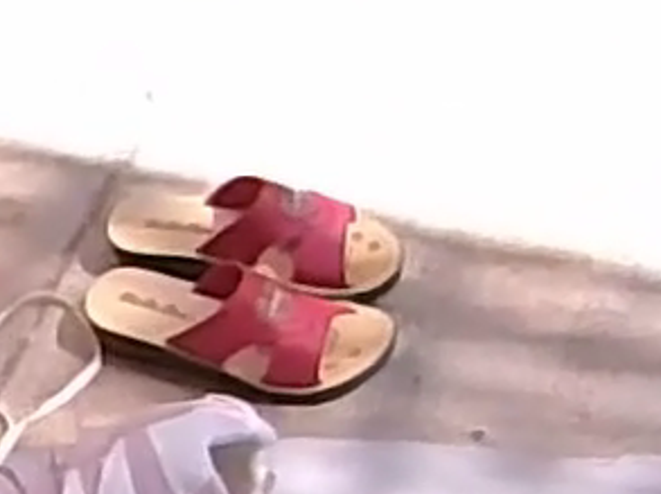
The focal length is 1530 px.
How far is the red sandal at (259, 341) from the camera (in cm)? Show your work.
Edge pixels: (90, 282), (379, 369)
Actual size: about 22.7 cm
Size in pixels = sqrt((379 - 90)^2 + (369 - 282)^2) = 302 px
Depth = focal length * actual size / size in pixels = 1530 * 22.7 / 302 = 115.0 cm
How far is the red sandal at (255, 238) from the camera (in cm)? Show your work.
Edge pixels: (114, 205), (404, 255)
Actual size: about 23.4 cm
Size in pixels = sqrt((404 - 114)^2 + (255 - 205)^2) = 294 px
Depth = focal length * actual size / size in pixels = 1530 * 23.4 / 294 = 121.8 cm
